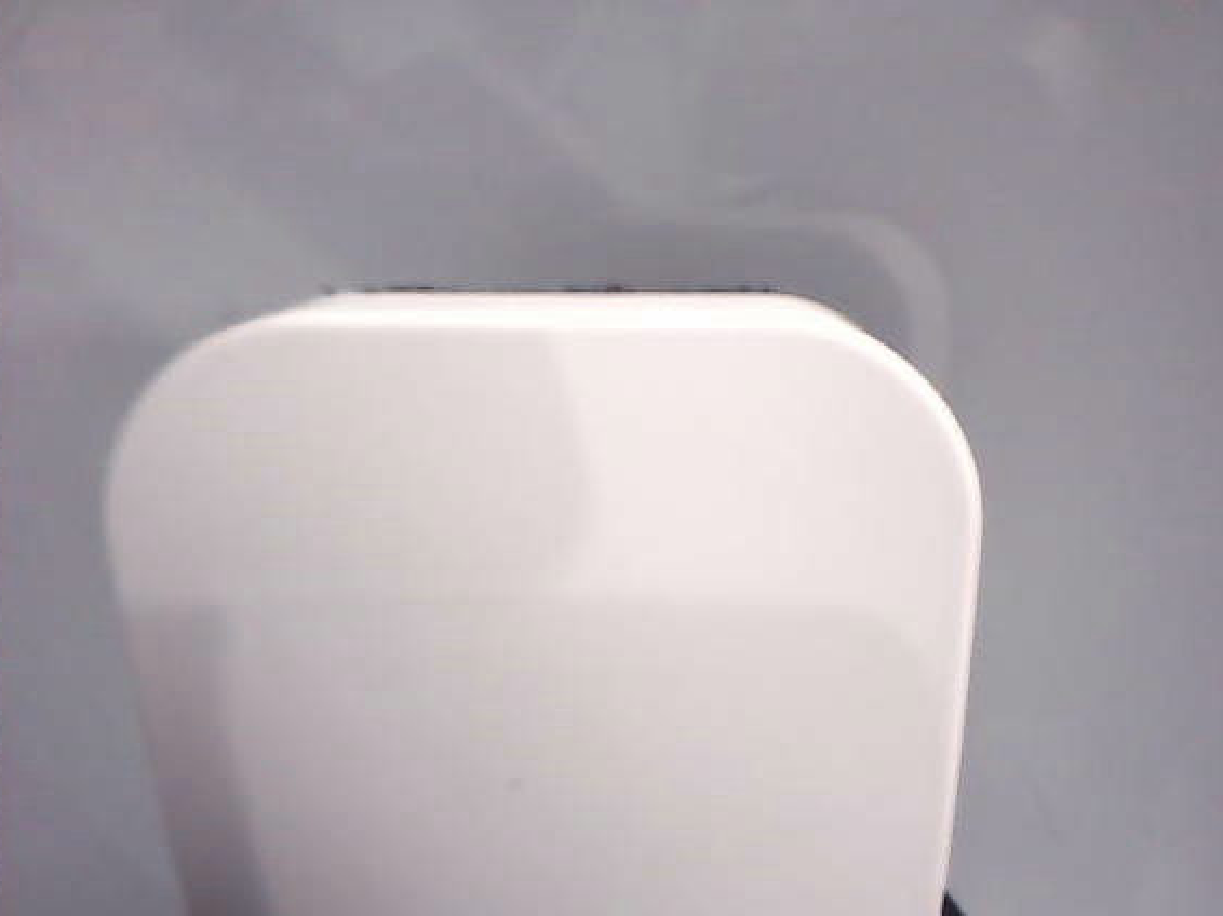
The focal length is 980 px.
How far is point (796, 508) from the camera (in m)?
0.073
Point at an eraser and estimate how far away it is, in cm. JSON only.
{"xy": [549, 649], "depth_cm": 7.6}
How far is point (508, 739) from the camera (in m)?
0.078
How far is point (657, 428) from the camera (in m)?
0.071
